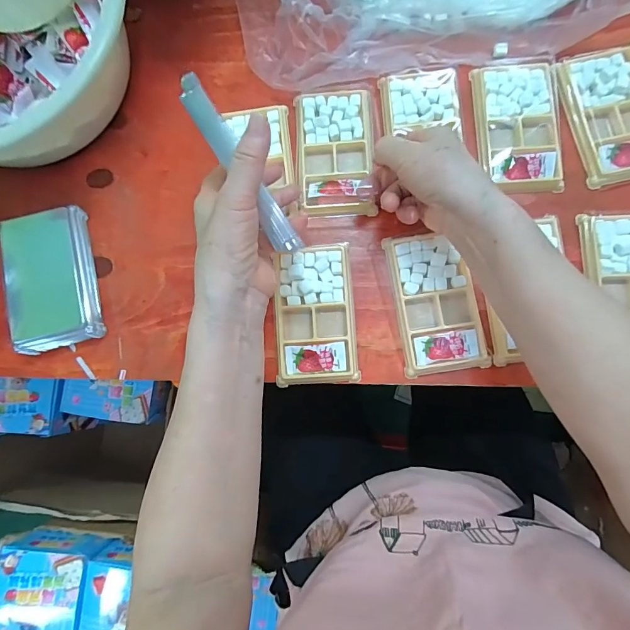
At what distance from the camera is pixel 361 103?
396 mm

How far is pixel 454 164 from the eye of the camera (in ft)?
0.926

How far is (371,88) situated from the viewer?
1.308 ft

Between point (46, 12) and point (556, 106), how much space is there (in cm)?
49.8

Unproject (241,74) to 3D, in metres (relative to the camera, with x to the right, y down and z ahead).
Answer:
(-0.083, -0.270, 0.426)

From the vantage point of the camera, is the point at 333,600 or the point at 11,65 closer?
the point at 333,600

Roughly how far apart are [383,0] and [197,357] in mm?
414

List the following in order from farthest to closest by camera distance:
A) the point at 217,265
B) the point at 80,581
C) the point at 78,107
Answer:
the point at 80,581, the point at 78,107, the point at 217,265

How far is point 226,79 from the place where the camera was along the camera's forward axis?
1.391 feet

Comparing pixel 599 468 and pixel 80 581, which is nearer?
pixel 599 468

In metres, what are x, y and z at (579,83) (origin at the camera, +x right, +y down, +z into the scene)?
(0.265, -0.233, 0.381)

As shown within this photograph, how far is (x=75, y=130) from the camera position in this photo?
14.30 inches

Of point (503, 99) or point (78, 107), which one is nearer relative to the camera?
point (78, 107)

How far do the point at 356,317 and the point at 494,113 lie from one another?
0.251 m

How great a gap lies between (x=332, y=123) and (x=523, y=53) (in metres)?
0.211

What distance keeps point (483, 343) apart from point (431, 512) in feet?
0.549

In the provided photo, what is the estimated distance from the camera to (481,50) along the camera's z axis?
15.93 inches

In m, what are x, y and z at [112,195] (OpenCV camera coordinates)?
(-0.221, -0.130, 0.414)

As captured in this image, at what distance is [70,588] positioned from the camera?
0.604m

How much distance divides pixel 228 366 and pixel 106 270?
0.225 meters

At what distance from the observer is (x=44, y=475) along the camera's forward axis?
0.727 metres

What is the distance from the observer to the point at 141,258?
15.76 inches

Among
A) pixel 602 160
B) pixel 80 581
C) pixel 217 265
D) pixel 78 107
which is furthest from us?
pixel 80 581
